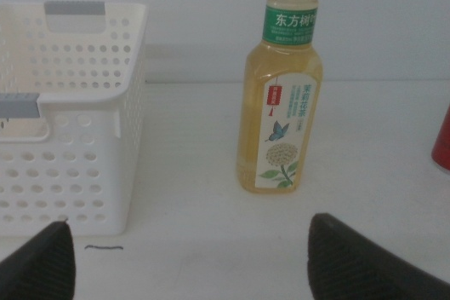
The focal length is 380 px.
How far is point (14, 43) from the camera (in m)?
0.465
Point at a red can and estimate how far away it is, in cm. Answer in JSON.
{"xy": [438, 152], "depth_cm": 41.1}
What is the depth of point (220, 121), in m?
0.513
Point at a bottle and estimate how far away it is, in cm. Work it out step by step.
Position in the image: (283, 66)
Edge pixels: (244, 89), (317, 96)
Size in the image = sqrt((317 - 244)^2 + (96 - 89)^2) = 73 px
Physical size: about 5.9 cm
Depth = focal length * physical size / size in the image = 380 * 5.9 / 73 = 30.7 cm
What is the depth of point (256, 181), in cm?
36.7
